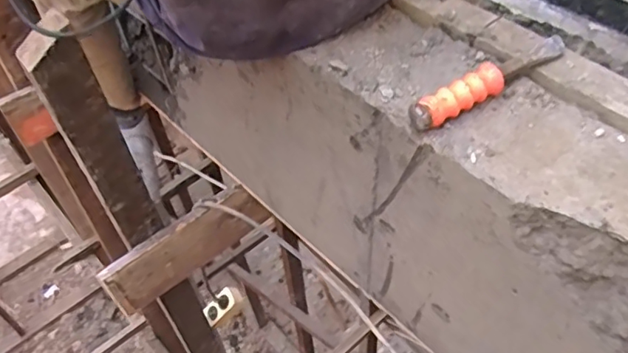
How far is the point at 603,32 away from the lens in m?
1.402

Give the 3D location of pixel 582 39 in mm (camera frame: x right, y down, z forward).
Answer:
(720, -368, 1453)

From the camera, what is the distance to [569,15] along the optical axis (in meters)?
1.451

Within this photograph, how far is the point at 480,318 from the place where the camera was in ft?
2.141

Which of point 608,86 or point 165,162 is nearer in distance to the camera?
point 608,86

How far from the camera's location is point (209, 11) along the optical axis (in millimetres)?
555

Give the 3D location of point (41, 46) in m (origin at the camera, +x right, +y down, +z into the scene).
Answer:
(-0.322, -0.154, 0.641)

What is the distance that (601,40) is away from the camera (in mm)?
1416

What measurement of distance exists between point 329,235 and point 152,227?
0.332 m

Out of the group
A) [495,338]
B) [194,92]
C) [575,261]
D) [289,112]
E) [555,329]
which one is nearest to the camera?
[575,261]

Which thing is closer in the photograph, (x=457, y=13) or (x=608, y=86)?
(x=608, y=86)

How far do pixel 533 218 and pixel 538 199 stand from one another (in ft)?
0.061

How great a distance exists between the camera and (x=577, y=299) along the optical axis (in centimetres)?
50.8

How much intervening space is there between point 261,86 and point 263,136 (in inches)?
4.55

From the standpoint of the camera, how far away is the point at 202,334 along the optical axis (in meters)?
1.294

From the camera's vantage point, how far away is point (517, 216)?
50.3 centimetres

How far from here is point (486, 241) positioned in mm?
559

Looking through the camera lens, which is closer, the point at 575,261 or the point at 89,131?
the point at 575,261

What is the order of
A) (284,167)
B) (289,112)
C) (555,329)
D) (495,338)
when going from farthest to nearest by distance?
(284,167), (289,112), (495,338), (555,329)

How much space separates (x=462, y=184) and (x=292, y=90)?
0.259 metres

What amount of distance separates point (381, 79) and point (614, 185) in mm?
256

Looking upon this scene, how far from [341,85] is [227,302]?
2.907 feet

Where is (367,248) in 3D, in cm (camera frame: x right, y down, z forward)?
(7.8, 10.4, 78.4)
